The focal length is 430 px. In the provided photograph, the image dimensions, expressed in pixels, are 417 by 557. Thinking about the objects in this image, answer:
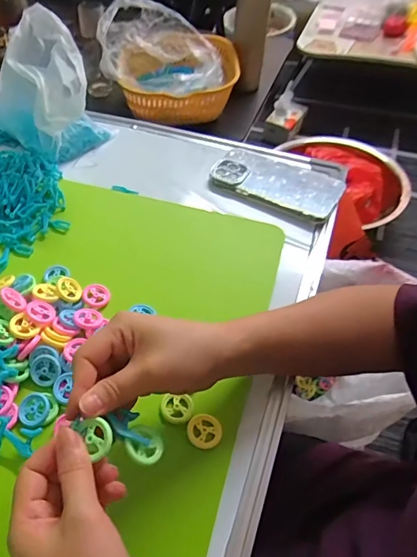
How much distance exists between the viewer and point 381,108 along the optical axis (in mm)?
1554

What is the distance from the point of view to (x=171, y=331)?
32.7 cm

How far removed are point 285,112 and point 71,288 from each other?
114.0 cm

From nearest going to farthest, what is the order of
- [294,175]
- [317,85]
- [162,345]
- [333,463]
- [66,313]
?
[162,345] → [66,313] → [333,463] → [294,175] → [317,85]

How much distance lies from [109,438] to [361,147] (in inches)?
45.36

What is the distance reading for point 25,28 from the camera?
1.737 feet

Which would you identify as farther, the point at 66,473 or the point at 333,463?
the point at 333,463

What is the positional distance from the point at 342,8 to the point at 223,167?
3.650 ft

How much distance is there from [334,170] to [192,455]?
415 millimetres

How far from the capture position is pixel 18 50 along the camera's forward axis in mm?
521

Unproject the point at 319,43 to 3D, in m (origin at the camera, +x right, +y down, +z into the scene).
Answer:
(0.297, -0.664, 1.329)

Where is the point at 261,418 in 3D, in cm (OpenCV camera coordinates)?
(4.5, 12.9, 40.8)

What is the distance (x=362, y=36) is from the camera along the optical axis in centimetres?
132.2

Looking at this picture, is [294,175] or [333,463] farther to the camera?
[294,175]

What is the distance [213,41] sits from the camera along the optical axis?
852 mm

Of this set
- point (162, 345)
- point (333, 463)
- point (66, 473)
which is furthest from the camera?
point (333, 463)

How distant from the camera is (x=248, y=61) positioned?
85.6cm

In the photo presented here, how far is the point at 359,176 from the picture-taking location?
3.795 ft

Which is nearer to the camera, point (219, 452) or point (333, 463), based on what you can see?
point (219, 452)

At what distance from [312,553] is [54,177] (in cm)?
51.0

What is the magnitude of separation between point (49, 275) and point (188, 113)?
17.67 inches

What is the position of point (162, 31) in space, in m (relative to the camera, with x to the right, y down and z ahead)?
(-0.097, -0.478, 0.860)

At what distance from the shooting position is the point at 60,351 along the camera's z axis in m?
0.399
